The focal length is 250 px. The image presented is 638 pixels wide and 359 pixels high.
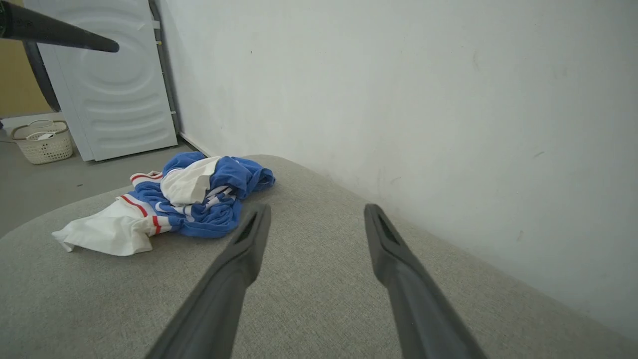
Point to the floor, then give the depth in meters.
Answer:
(45,186), 1.089 meters

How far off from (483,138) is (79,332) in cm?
51.5

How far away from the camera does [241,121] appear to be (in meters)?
0.932

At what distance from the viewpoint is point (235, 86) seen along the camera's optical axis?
2.912 ft

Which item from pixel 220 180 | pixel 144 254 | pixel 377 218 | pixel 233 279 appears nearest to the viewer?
pixel 233 279

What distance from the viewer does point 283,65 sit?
65.4cm

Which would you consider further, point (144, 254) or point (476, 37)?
point (476, 37)

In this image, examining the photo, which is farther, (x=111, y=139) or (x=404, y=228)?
(x=111, y=139)

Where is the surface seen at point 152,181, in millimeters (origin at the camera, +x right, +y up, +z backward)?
(-233, -5, -350)

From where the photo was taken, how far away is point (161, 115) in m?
1.386

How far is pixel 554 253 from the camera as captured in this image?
33.4cm

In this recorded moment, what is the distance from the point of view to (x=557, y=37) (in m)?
0.269

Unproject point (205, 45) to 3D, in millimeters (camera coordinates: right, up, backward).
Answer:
(-435, 523, -963)

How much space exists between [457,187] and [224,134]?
96.2 centimetres

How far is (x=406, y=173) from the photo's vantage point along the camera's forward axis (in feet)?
1.574

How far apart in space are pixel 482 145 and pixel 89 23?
5.113 feet

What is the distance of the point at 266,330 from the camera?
0.199 metres

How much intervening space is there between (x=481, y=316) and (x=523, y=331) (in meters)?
0.038
